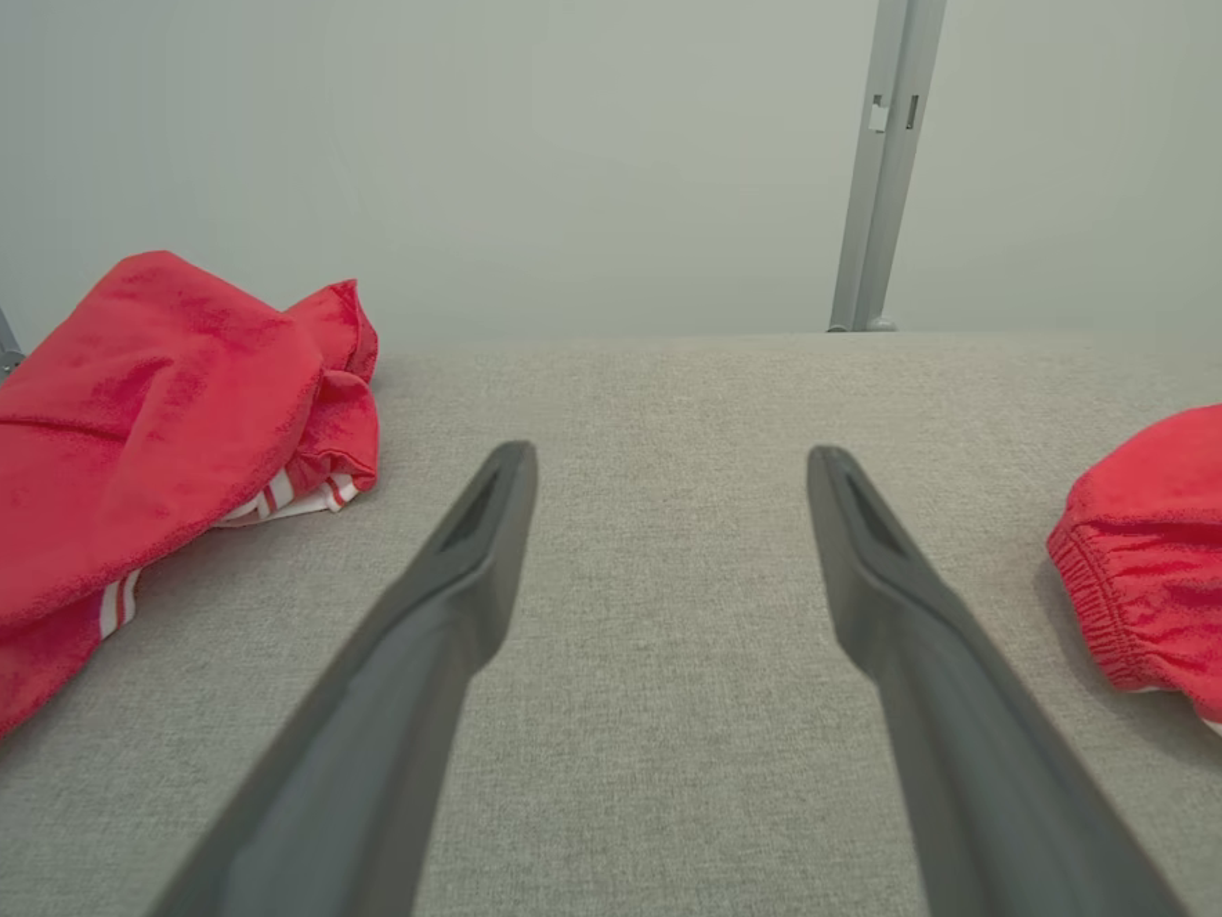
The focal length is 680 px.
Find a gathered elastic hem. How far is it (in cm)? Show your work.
Location: (1092, 605)
Edge pixels: (1057, 525), (1131, 691)
Size in pixels = sqrt((1131 - 1057)**2 + (691 - 525)**2) = 182 px
Real size ~ 6.4 cm
Depth = focal length * real size / size in pixels = 680 * 6.4 / 182 = 23.9 cm
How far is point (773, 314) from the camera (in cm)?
83.5
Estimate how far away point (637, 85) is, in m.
0.69
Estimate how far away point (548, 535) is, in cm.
30.6
